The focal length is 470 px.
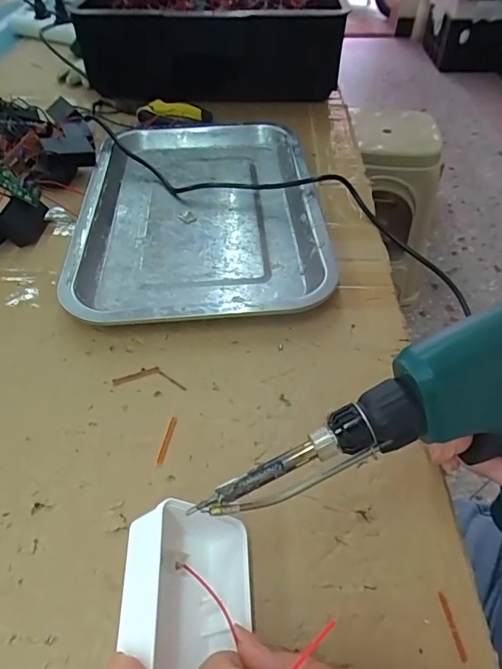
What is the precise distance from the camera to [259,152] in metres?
0.530

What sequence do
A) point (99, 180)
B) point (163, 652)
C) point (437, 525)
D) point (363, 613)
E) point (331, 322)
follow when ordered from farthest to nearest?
point (99, 180) > point (331, 322) > point (437, 525) > point (363, 613) > point (163, 652)

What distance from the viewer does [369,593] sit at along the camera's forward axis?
0.746 feet

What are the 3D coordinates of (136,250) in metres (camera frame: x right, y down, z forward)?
(-0.099, -0.073, 0.405)

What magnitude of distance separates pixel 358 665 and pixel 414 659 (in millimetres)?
25

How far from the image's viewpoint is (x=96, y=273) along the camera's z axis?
384 millimetres

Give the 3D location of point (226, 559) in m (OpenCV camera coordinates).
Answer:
(-0.012, 0.109, 0.229)

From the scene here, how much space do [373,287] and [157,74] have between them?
45.3 centimetres

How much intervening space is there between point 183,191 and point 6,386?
0.807 feet

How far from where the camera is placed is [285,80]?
0.612 meters

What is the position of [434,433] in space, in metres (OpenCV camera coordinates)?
(0.080, 0.043, 0.203)

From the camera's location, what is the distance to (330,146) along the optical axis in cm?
54.3

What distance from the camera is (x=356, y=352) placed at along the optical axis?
0.328 m

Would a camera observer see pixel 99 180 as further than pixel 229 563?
Yes

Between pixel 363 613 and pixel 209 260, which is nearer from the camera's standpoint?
pixel 363 613

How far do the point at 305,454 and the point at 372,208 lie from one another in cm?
32.8

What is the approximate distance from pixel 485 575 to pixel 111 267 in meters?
0.392

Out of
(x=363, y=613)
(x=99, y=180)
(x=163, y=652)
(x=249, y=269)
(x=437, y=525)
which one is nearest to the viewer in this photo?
(x=163, y=652)

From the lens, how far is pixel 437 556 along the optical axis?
0.778ft

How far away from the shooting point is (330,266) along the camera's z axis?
0.360m

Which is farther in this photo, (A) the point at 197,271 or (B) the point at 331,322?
(A) the point at 197,271

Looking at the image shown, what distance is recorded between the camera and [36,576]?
235mm

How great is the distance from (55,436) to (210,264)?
180mm
